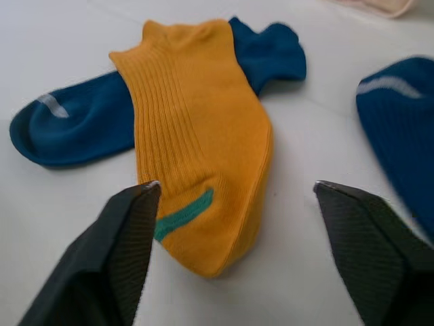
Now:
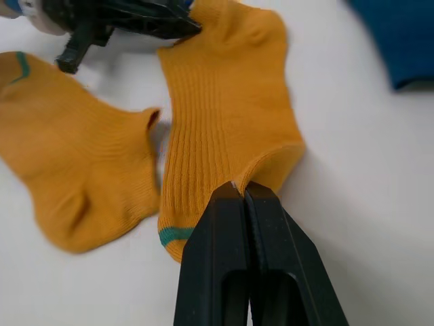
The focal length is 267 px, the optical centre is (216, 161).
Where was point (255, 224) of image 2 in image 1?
on the gripper
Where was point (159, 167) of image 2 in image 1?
moved
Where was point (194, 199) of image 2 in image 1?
moved
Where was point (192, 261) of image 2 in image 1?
on the gripper
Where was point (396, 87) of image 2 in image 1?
out of view
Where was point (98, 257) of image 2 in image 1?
out of view
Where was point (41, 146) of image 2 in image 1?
out of view
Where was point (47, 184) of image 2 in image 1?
out of view
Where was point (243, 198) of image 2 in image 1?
on the gripper
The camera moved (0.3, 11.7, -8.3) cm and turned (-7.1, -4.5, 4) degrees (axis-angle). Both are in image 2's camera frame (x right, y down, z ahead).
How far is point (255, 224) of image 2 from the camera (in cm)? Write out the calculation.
Match in image 1: it moves with the camera, so can't triangulate
Depth ≈ 6.7 cm
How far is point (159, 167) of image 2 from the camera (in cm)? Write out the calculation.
Match in image 1: it moved, so can't triangulate
Depth ≈ 15.9 cm
